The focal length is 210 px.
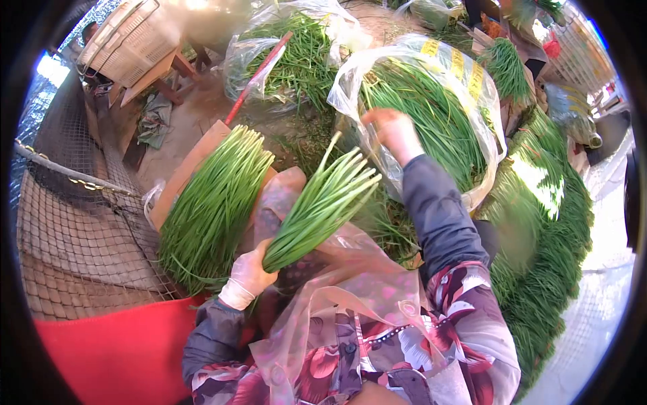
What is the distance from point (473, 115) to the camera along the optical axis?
52.3 cm

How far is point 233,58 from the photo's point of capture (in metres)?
0.562

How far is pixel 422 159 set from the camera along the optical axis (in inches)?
12.18

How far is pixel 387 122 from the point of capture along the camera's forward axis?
33.6cm

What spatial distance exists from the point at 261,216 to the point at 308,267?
14.7cm

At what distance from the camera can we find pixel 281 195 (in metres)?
0.446

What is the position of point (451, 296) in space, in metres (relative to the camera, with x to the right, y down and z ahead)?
(0.165, 0.125, 0.216)

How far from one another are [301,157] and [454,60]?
82.6cm

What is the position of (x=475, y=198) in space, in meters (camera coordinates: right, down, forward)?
(0.454, -0.011, 0.509)

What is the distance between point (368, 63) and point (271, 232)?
1.781ft

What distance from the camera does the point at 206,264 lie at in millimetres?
512

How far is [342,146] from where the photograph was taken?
28.52 inches

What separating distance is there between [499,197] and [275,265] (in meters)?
0.875

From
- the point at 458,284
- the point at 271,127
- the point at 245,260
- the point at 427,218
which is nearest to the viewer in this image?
the point at 458,284

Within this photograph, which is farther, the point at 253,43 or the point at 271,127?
the point at 271,127

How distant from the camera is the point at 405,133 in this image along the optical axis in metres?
0.324

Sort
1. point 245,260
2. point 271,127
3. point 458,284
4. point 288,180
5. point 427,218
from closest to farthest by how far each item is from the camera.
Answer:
point 458,284 → point 427,218 → point 245,260 → point 288,180 → point 271,127

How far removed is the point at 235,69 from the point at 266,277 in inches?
26.62

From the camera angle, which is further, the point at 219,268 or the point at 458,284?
the point at 219,268

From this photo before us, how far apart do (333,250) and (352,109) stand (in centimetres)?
36.7

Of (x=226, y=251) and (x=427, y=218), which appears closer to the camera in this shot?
(x=427, y=218)

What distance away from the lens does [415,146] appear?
0.323m

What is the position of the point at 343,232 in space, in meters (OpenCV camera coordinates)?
(0.044, 0.078, 0.522)
